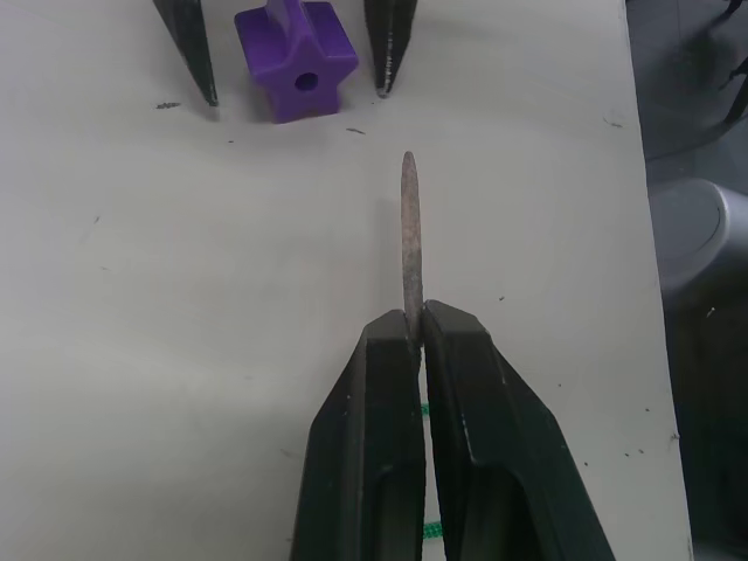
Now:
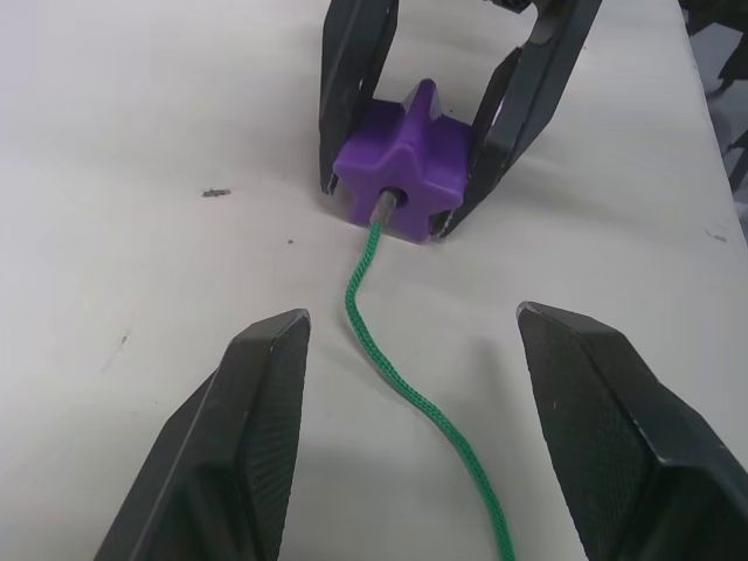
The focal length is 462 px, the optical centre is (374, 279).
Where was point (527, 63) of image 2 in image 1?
out of view
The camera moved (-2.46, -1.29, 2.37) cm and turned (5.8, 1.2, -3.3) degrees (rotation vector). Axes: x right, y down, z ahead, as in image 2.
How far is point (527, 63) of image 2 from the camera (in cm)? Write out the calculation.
In image 1: out of view, so can't triangulate
Estimated depth ≈ 10.8 cm
